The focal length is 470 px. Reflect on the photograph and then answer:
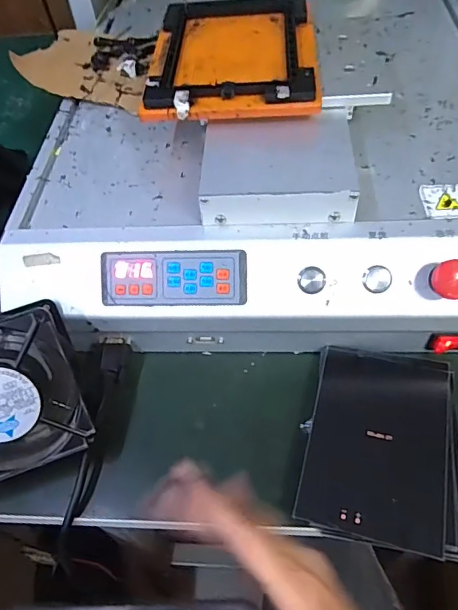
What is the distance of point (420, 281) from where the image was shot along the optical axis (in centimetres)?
35.9

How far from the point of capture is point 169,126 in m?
0.469

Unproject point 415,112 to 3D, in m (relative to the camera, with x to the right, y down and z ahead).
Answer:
(0.177, -0.183, 0.455)

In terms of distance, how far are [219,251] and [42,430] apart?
0.219 meters

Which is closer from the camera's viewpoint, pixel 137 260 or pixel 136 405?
pixel 137 260

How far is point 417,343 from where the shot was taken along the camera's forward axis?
1.397ft

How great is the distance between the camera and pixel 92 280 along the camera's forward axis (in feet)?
1.249

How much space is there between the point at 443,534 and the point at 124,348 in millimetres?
291

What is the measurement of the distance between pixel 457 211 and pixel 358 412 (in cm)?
17.5

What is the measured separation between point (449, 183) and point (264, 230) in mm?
159

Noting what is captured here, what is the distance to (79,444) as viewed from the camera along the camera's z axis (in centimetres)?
37.4

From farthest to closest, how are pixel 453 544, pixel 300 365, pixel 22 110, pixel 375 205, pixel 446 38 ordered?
pixel 22 110 > pixel 446 38 > pixel 300 365 > pixel 375 205 > pixel 453 544

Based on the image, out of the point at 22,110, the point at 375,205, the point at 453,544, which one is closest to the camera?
the point at 453,544

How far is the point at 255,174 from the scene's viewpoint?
1.211ft

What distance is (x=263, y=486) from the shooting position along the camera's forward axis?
36.3 cm

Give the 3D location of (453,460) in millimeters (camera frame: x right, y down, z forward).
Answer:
(169, 118, 358)

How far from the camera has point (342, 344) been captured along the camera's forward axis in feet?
1.417

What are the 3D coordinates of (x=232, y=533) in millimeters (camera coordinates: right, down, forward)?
(2, 115, 235)

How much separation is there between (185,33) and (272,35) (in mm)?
88

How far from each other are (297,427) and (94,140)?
13.20 inches

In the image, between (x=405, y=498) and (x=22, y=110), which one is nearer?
(x=405, y=498)

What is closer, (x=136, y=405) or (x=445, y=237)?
(x=445, y=237)

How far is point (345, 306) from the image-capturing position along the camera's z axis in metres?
0.367
